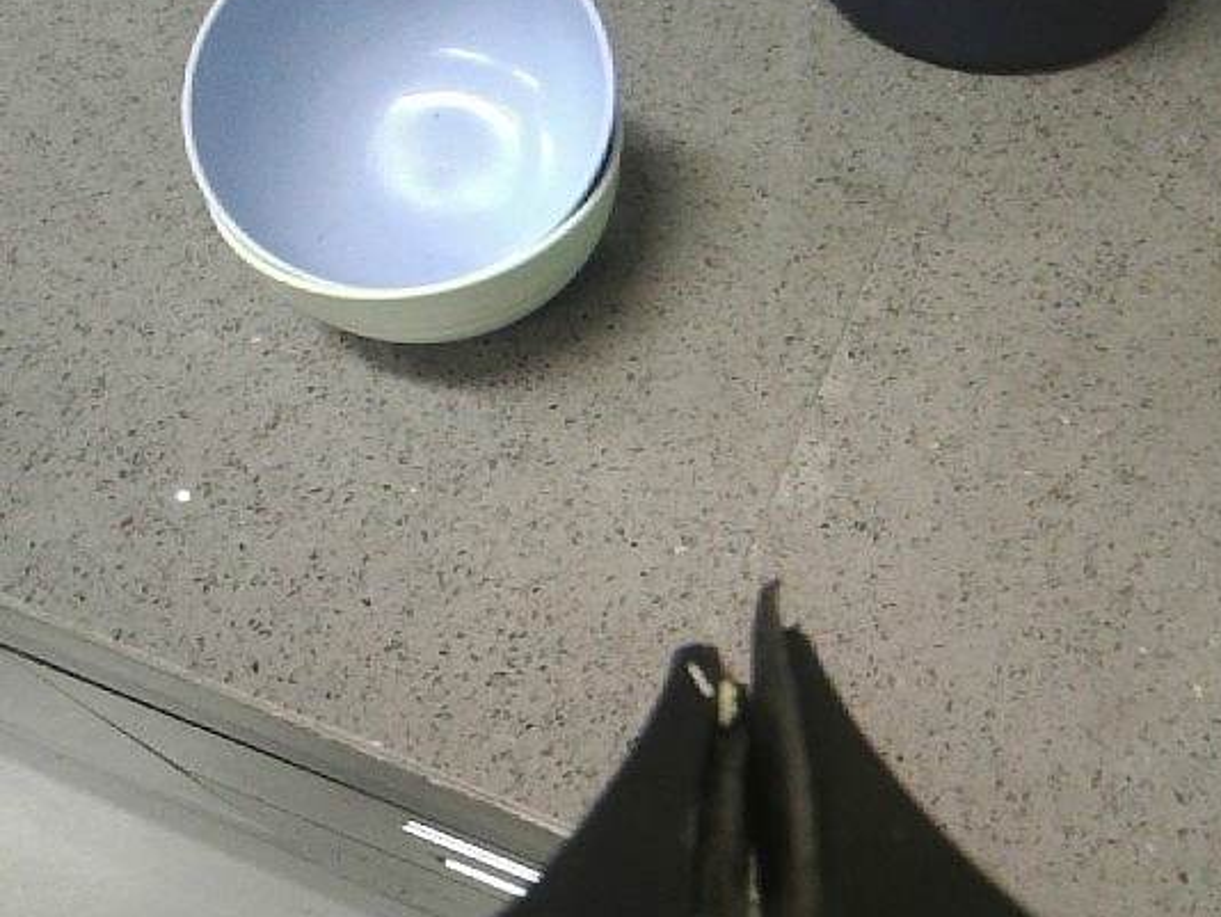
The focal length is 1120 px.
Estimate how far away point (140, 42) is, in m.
0.49
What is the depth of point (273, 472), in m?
0.36
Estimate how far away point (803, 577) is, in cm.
33.6
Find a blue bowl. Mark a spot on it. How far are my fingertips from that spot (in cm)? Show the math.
Where the fingertips would meet: pixel (753, 728), depth ≈ 11.7 cm
Blue bowl: pixel (398, 85), depth ≈ 39.9 cm
Forward = object depth - fingertip depth = 39.9 - 11.7 = 28.2 cm
Right of the fingertips ≈ -11.8 cm
Down from the fingertips ≈ -14.9 cm
Straight-line distance = sqrt(forward^2 + right^2 + down^2) = sqrt(28.2^2 + (-11.8)^2 + (-14.9)^2) = 34.0 cm
